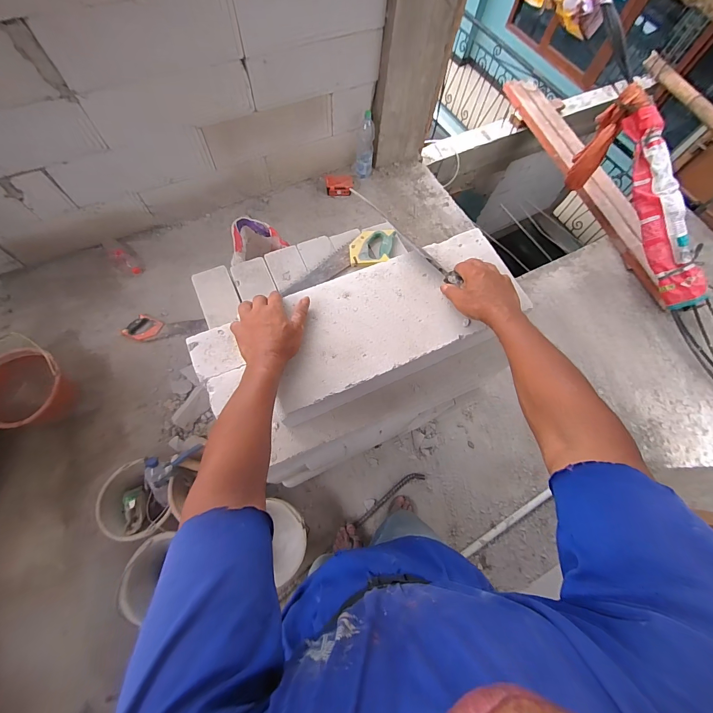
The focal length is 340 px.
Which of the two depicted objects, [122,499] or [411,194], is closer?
[122,499]

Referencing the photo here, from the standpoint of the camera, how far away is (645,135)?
151.3 cm

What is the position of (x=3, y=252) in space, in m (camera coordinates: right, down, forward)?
(-1.539, -0.455, 1.465)

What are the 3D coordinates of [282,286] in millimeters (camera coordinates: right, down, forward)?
(-208, -196, 946)

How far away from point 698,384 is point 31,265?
123.18 inches

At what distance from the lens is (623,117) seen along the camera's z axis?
5.101 ft

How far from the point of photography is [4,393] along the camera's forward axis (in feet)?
4.09

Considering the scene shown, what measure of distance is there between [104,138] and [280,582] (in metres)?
1.75

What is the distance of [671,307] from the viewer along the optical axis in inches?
64.73

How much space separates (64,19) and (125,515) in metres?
1.51

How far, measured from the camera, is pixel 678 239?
4.880 ft

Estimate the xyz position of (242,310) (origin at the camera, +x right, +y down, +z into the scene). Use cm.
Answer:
(-18.8, -7.6, 55.4)

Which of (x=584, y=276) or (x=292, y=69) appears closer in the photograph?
(x=292, y=69)

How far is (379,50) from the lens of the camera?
4.745ft

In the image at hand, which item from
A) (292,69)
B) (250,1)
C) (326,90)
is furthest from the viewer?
(326,90)

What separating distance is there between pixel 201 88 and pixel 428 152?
140.6 centimetres

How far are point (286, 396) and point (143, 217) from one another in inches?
62.97

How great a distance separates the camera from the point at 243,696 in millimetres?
215

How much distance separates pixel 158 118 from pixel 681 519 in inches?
72.62

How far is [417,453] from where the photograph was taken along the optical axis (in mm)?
1373

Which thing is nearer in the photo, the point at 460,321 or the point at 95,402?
the point at 460,321

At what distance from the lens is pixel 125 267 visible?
1.63m

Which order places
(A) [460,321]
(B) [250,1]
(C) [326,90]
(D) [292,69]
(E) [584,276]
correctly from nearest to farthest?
(A) [460,321] → (B) [250,1] → (D) [292,69] → (C) [326,90] → (E) [584,276]
